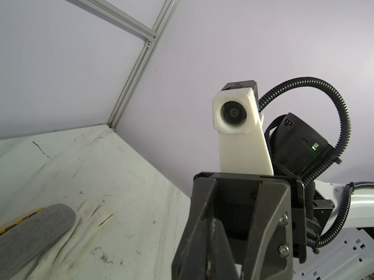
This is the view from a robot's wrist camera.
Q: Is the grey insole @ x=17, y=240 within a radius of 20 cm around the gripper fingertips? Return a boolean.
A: False
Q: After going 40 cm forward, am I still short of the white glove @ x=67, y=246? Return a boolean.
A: False
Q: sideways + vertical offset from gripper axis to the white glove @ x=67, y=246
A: Left by 26.6 cm; down by 27.0 cm.
